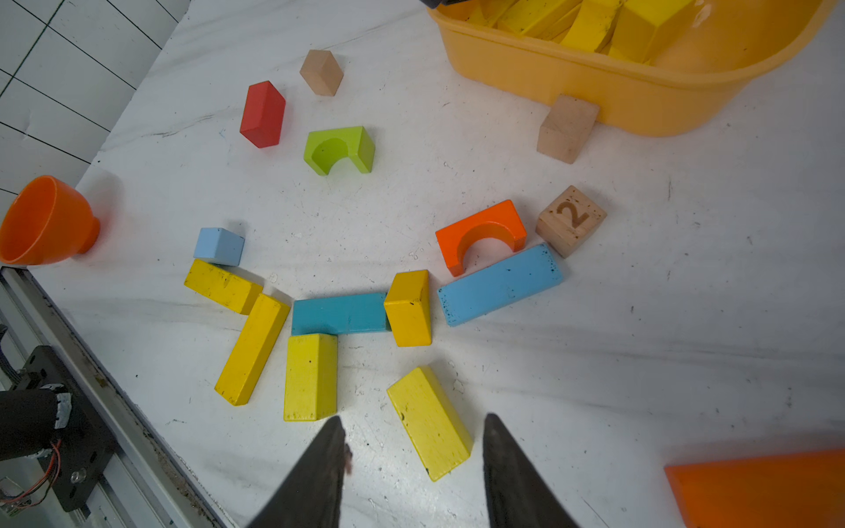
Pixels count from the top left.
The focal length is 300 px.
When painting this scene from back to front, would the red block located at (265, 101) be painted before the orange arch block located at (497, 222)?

Yes.

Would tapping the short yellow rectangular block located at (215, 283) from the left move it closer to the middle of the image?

Yes.

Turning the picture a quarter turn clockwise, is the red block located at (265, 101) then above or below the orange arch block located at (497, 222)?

Above.

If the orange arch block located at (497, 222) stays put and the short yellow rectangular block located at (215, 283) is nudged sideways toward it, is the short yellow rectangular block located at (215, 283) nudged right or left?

Right.

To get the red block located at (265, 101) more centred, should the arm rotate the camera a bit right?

No.

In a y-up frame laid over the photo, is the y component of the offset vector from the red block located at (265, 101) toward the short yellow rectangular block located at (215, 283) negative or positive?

Negative.

